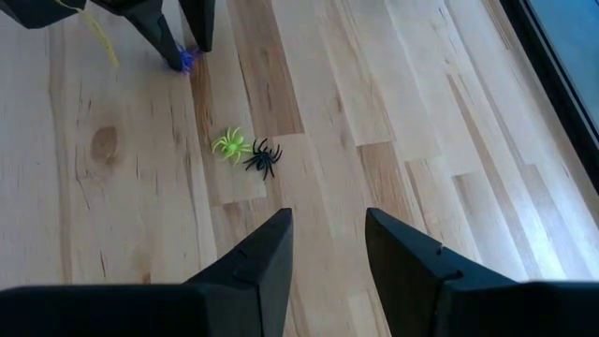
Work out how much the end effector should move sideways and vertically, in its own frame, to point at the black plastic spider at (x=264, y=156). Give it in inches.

The sideways and vertical offset from the gripper's axis to the black plastic spider at (x=264, y=156) is 1.8 in to the left and 0.9 in down.

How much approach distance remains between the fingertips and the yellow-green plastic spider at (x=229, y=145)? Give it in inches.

That'd be 5.5 in.

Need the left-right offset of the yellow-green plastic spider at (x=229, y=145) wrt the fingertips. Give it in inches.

2.8 in to the left to line up with the yellow-green plastic spider at (x=229, y=145).

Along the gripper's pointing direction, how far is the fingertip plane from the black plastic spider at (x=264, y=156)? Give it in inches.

It's 5.5 in.

